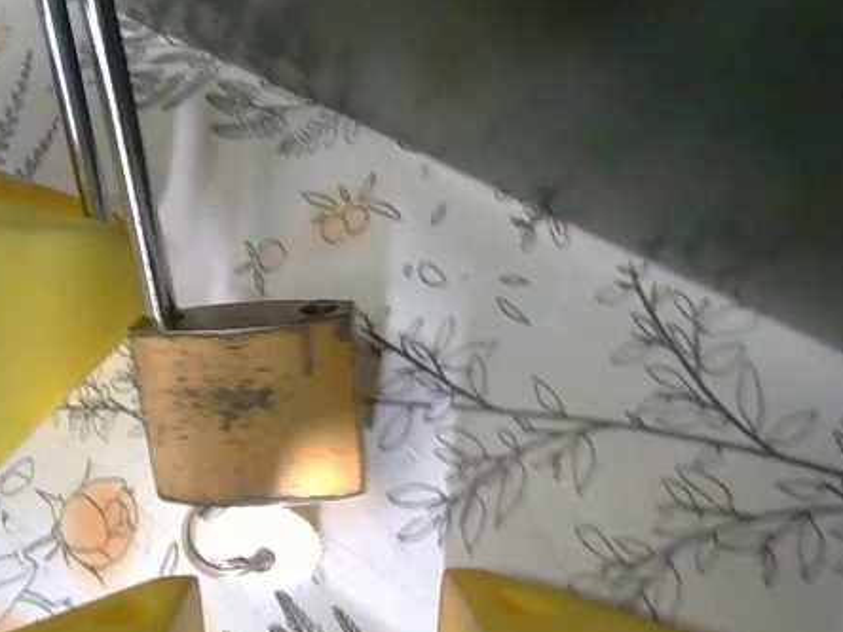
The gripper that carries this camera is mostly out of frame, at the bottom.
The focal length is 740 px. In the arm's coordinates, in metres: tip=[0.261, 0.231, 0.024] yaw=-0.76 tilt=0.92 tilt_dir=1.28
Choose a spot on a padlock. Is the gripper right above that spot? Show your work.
Padlock: at (251, 424)
Spot straight below the gripper: (370, 606)
Offset right in the image ≈ -0.005 m
Offset up in the image ≈ 0.023 m
Image right, in the arm's axes = (cos(yaw), sin(yaw)) = (cos(-0.76), sin(-0.76)) = (0.725, -0.689)
Image up, in the arm's axes = (-sin(yaw), cos(yaw)) = (0.689, 0.725)
Move = offset right × image right + offset up × image up = -0.005 × (0.725, -0.689) + 0.023 × (0.689, 0.725) = (0.012, 0.020) m
Goal = tip + move = (0.261, 0.231) + (0.012, 0.020) = (0.273, 0.251) m
Length of the move = √(0.012² + 0.020²) = 0.023 m
Lined up (within 0.02 m)? 0.023 ≥ 0.02, so no
